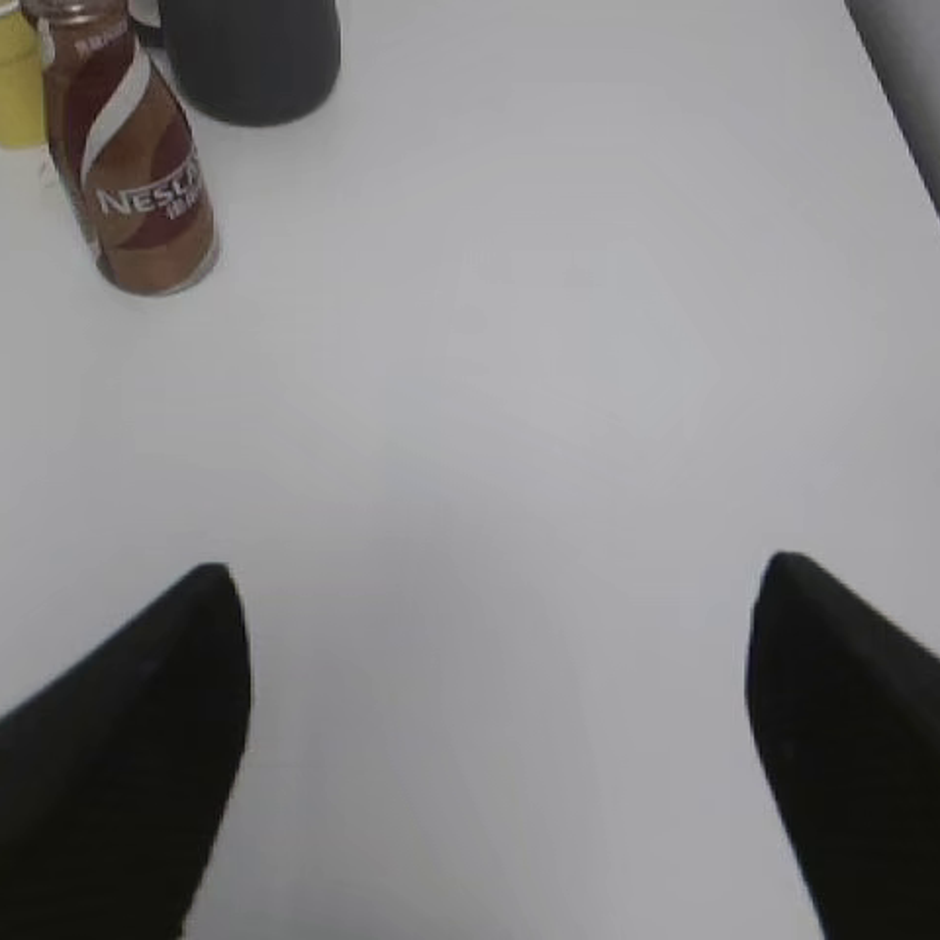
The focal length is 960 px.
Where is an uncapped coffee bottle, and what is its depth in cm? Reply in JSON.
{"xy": [132, 173], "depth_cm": 38.9}
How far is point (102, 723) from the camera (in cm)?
8.3
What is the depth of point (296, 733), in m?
0.335
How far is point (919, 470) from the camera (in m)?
0.408
